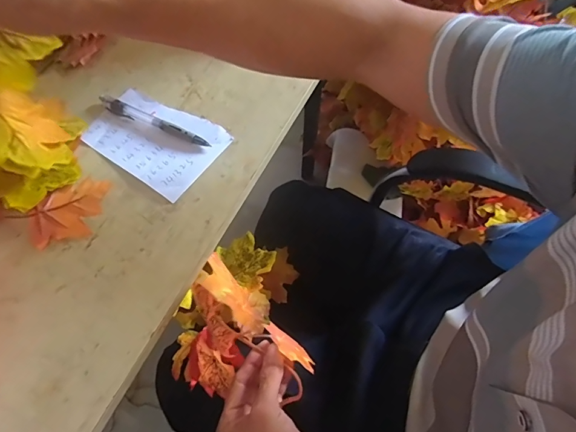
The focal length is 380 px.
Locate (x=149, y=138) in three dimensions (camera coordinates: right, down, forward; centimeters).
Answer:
(-14.5, -8.1, 39.4)

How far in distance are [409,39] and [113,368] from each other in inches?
13.10

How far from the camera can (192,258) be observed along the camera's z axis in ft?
1.103

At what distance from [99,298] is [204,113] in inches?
8.36

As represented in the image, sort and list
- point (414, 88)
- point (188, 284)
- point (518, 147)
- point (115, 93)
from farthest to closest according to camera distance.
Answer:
1. point (115, 93)
2. point (188, 284)
3. point (414, 88)
4. point (518, 147)

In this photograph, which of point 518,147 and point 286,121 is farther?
point 286,121

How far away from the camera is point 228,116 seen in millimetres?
404

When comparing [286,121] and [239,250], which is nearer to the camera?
[286,121]

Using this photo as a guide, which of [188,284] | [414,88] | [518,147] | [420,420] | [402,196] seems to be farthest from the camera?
[402,196]

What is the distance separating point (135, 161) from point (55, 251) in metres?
0.111

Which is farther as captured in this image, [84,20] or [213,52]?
[213,52]

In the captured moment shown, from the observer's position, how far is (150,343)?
31.0cm

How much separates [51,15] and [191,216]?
0.182 metres

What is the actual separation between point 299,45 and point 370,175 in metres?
0.698

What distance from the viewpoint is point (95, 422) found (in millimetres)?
282

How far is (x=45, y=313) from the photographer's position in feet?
1.049

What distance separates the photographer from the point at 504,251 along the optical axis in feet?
2.173

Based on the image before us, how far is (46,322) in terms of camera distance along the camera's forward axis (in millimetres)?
316

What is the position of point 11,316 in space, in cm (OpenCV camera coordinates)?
(-23.3, 8.4, 31.9)

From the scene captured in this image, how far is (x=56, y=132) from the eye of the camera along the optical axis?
0.382 meters

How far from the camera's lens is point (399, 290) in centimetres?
51.8

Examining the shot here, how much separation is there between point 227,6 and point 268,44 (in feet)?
0.130

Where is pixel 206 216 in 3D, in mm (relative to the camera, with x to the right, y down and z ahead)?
(-77, 1, 355)
